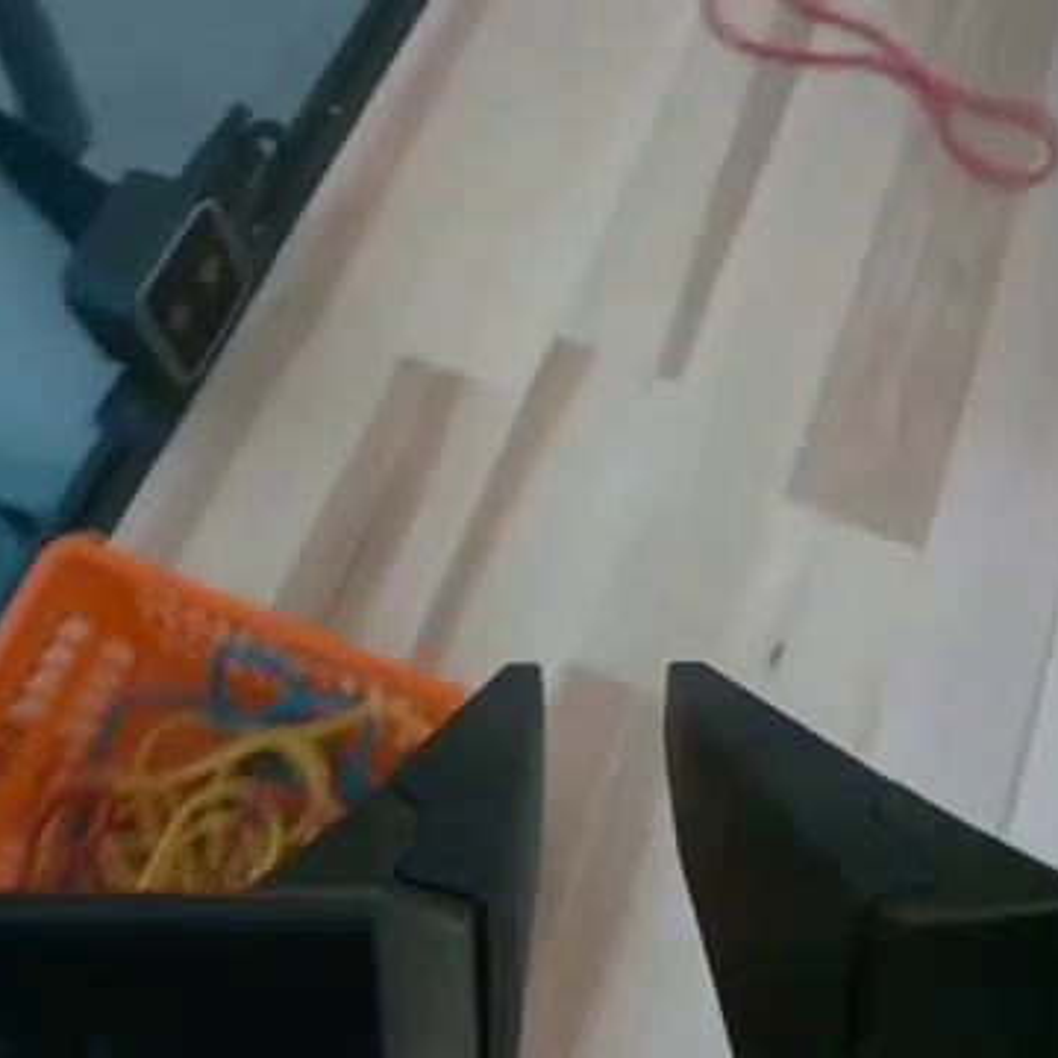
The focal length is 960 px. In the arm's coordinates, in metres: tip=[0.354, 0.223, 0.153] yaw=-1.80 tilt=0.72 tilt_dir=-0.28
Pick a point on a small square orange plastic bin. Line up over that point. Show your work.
Small square orange plastic bin: pixel (168, 730)
Going straight down, the gripper lands at: (527, 813)
Gap right in the image ≈ -0.099 m
Gap up in the image ≈ 0.021 m
Image right, in the arm's axes = (cos(yaw), sin(yaw)) = (cos(-1.80), sin(-1.80)) = (-0.227, -0.974)
Image up, in the arm's axes = (-sin(yaw), cos(yaw)) = (0.974, -0.227)
Move = gap right × image right + gap up × image up = -0.099 × (-0.227, -0.974) + 0.021 × (0.974, -0.227) = (0.043, 0.092) m
New position = tip + move = (0.354, 0.223) + (0.043, 0.092) = (0.397, 0.315) m
Length of the move = √(0.043² + 0.092²) = 0.102 m
Lined up before moving (within 0.02 m)? 0.102 ≥ 0.02, so no
